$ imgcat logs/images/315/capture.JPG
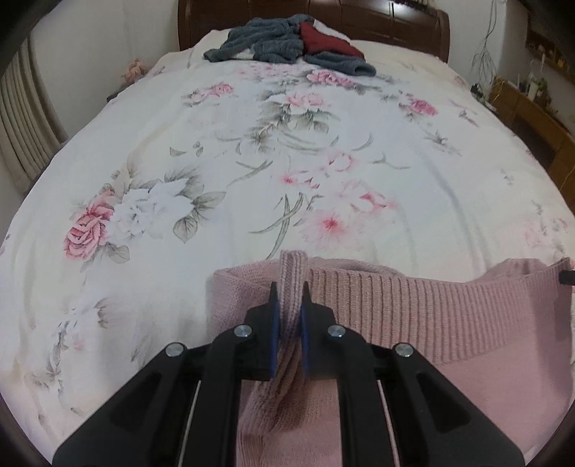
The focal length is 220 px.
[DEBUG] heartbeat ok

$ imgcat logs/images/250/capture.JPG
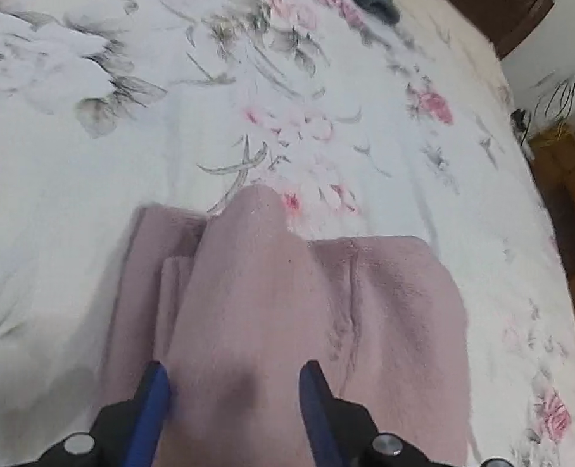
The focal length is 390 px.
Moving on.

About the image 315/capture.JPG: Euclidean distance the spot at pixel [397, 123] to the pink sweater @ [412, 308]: 36 cm
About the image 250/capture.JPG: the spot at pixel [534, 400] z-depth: 42 cm
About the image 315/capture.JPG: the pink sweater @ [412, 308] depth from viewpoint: 14 cm
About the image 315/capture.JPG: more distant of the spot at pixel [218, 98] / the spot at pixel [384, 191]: The spot at pixel [218, 98]
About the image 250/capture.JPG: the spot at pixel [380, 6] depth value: 67 cm
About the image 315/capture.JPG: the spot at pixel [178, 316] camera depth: 15 cm
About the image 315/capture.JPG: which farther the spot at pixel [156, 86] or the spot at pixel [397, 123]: The spot at pixel [156, 86]
